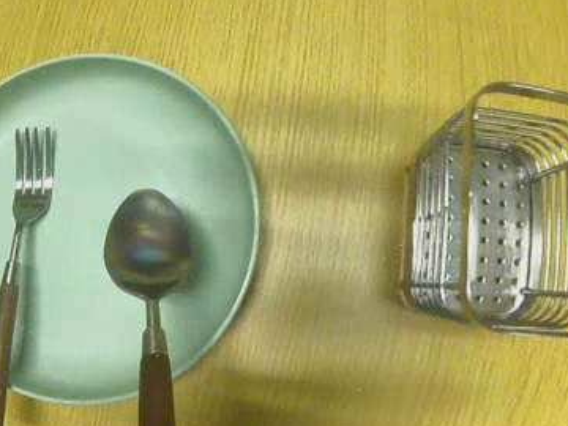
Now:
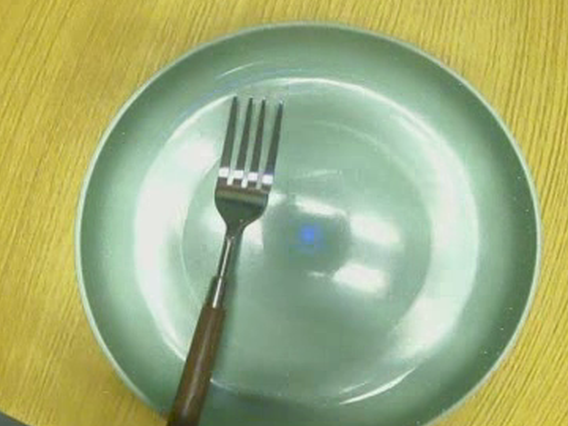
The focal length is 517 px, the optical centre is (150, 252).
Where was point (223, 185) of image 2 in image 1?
[20, 195]
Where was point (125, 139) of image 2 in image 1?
out of view
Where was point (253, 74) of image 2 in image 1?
[29, 110]
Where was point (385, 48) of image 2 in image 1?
[113, 65]
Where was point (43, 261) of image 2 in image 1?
out of view
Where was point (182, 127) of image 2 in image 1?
out of view
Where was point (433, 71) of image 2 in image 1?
[151, 73]
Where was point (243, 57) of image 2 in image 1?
[18, 99]
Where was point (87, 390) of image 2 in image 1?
out of view
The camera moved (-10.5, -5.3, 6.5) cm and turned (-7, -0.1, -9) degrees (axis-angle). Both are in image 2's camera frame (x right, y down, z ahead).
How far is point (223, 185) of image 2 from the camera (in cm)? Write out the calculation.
In image 1: (20, 195)
Lens distortion: too large to triangulate
Estimated depth ≈ 23.8 cm
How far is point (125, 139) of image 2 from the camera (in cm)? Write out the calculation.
In image 1: out of view, so can't triangulate
Estimated depth ≈ 23.2 cm
